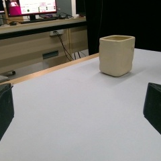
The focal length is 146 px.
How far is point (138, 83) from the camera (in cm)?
38.8
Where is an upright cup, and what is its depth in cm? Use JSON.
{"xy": [116, 56], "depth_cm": 40.2}
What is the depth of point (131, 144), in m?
0.217
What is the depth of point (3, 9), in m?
1.638
